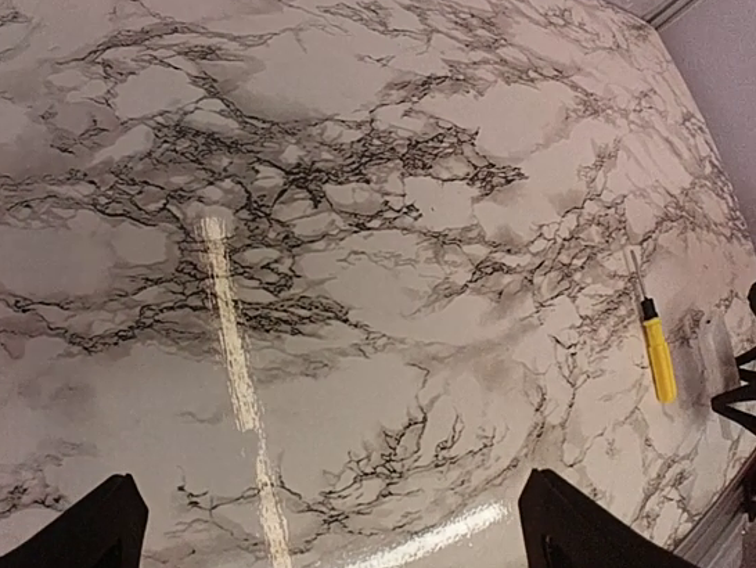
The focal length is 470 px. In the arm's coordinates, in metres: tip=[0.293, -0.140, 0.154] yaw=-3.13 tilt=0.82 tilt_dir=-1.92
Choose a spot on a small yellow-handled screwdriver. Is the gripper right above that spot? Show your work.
Small yellow-handled screwdriver: pixel (658, 349)
Where the gripper would land: (231, 457)
Gap right in the picture ~ 0.369 m
Gap up in the picture ~ 0.056 m
Picture right, in the arm's axes = (cos(yaw), sin(yaw)) = (cos(-3.13), sin(-3.13)) = (-1.000, -0.012)
Picture up, in the arm's axes = (-sin(yaw), cos(yaw)) = (0.012, -1.000)
Move = gap right * picture right + gap up * picture up = 0.369 * (-1.000, -0.012) + 0.056 * (0.012, -1.000) = (-0.368, -0.060) m
Target = tip + move = (0.293, -0.140) + (-0.368, -0.060) = (-0.075, -0.200) m
Distance to move = sqrt((-0.368)**2 + (-0.060)**2) = 0.373 m
Lined up (within 0.02 m)? 0.373 >= 0.02, so no
